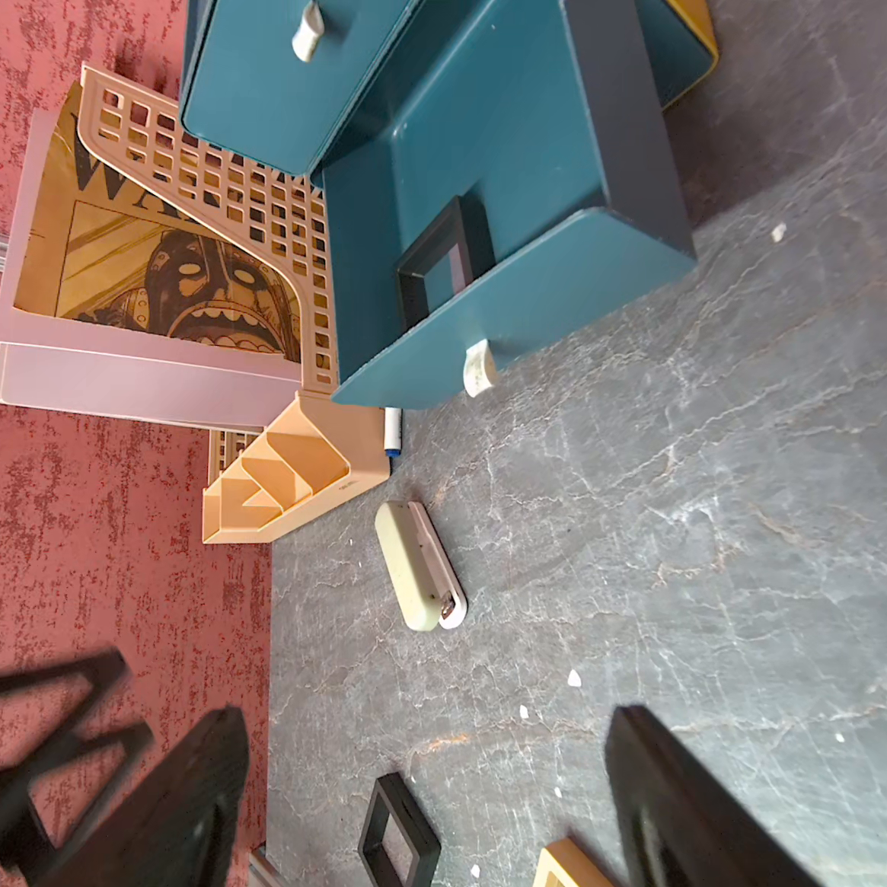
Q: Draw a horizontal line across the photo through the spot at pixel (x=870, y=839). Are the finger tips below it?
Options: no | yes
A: no
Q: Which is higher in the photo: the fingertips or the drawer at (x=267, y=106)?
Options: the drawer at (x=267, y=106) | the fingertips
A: the drawer at (x=267, y=106)
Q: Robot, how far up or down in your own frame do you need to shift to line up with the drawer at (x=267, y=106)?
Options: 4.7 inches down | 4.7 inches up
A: 4.7 inches up
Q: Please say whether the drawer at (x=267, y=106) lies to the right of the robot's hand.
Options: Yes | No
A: No
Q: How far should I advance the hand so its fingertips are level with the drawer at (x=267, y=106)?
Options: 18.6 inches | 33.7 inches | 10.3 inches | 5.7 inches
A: 10.3 inches
